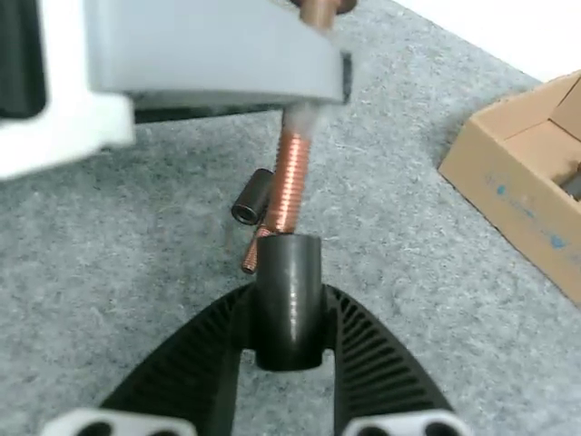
Depth comparison of the loose sleeve at (252, 196) and the black sleeve at (289, 301): the farther is the loose sleeve.
In the real scene, the loose sleeve at (252, 196) and point (416, 238) are separated by 10.6 cm, point to point.
Comparing point (545, 375) with point (416, 238), the object at greater depth is point (416, 238).
